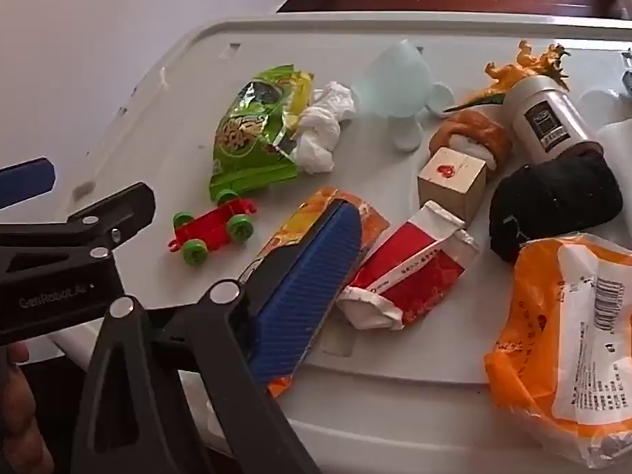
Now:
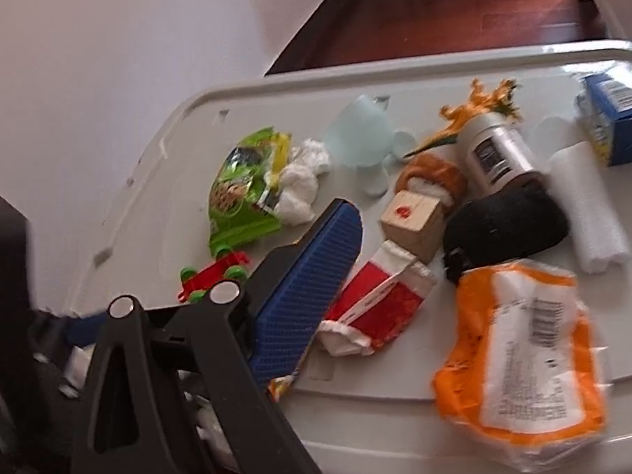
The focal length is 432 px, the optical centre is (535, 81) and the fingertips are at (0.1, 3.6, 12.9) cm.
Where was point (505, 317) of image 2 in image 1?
[575, 295]
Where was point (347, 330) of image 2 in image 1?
[378, 299]
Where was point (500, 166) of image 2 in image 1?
[557, 132]
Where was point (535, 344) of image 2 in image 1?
[596, 326]
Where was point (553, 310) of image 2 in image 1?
[615, 291]
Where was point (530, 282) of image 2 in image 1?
[594, 259]
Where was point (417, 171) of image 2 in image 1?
[461, 128]
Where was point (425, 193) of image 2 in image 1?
[469, 153]
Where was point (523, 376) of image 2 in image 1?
[586, 361]
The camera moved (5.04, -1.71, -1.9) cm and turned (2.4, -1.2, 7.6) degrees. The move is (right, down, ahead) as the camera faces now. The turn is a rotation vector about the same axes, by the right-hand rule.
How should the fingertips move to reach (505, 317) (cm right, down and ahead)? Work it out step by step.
Match in image 1: (575, 295)
Lens distortion: too large to triangulate
Depth by eye ≈ 19.5 cm
Right of the camera ≈ -1.5 cm
Down from the camera ≈ 12.0 cm
From the fingertips = (right, down, depth) - fingertips = (-1.5, 12.0, 19.5) - (0.1, 3.6, 12.9) = (-1.6, 8.4, 6.6) cm
Between the fingers? no
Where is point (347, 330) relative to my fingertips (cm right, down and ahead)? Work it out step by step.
Match in image 1: (378, 299)
Lens distortion: too large to triangulate
Depth by eye ≈ 20.5 cm
Right of the camera ≈ -11.1 cm
Down from the camera ≈ 14.6 cm
From the fingertips = (right, down, depth) - fingertips = (-11.1, 14.6, 20.5) - (0.1, 3.6, 12.9) = (-11.2, 11.0, 7.6) cm
Between the fingers? no
